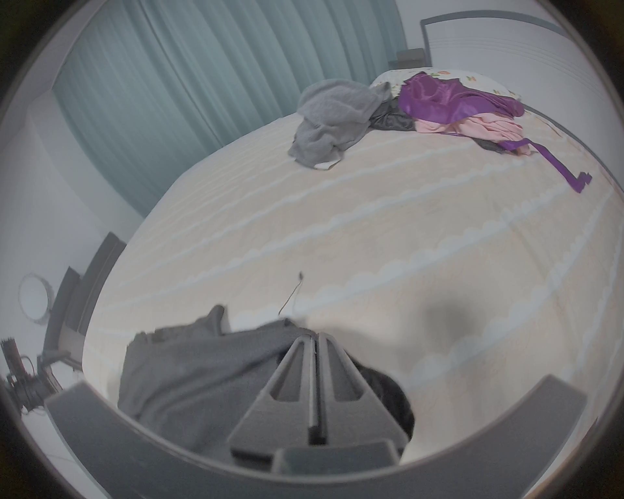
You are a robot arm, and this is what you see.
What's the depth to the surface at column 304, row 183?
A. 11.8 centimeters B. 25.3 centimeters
B
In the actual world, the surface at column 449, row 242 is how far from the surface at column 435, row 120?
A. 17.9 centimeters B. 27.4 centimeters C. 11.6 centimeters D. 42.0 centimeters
B
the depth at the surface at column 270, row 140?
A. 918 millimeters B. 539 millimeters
B
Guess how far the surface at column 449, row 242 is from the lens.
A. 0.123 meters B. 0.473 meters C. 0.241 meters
A
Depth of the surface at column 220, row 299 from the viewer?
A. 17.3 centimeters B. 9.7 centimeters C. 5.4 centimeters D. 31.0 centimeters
A
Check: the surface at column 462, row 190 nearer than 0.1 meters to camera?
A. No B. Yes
A
